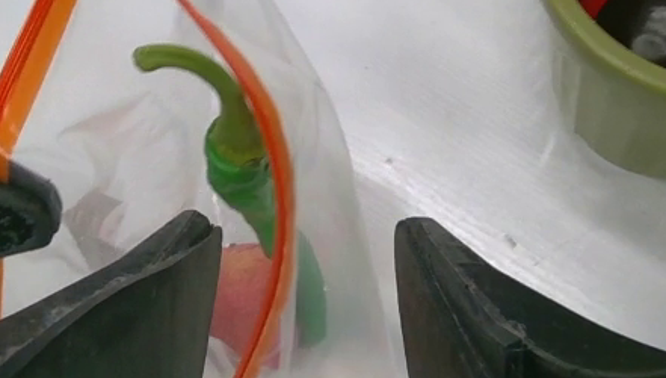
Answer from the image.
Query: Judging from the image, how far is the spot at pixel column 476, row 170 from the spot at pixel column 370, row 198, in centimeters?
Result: 6.9
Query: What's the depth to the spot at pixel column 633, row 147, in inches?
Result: 13.2
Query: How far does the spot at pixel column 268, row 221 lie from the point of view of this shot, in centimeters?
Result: 21.8
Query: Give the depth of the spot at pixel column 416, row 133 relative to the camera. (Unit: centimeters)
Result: 42.5
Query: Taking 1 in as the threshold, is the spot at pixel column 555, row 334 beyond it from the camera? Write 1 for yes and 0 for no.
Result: 1
